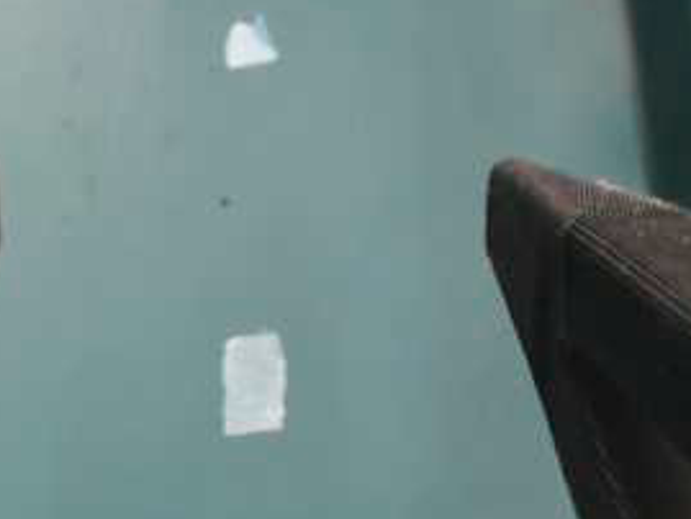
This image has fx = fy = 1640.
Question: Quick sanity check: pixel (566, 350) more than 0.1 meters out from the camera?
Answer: yes

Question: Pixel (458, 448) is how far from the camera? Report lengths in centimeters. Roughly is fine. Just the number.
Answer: 27

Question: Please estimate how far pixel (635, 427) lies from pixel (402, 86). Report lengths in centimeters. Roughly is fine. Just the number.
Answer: 18

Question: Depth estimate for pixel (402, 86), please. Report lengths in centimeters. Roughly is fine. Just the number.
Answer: 31

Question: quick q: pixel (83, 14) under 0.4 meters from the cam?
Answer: yes

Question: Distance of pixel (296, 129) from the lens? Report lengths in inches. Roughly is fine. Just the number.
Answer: 12

